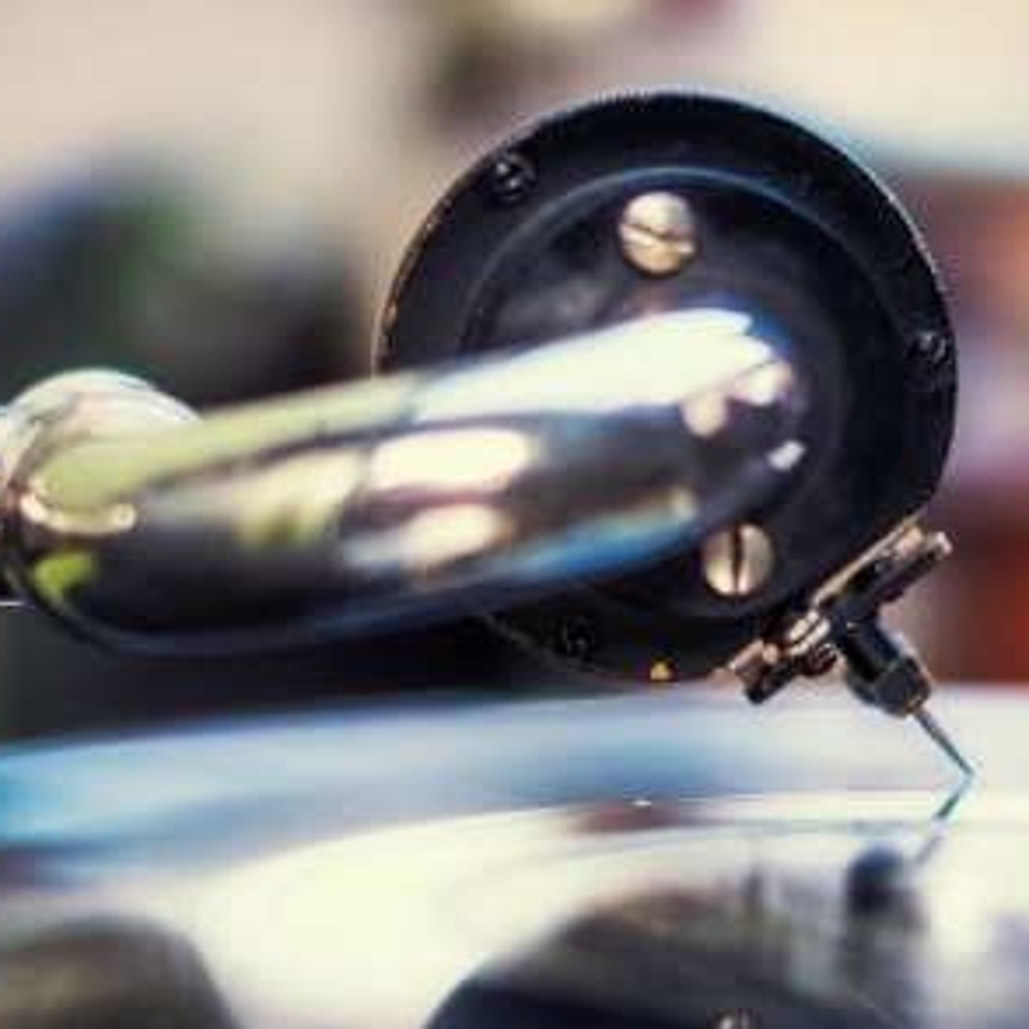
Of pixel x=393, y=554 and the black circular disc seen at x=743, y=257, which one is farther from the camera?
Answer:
the black circular disc seen at x=743, y=257
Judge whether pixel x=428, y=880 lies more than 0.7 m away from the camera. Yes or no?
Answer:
no
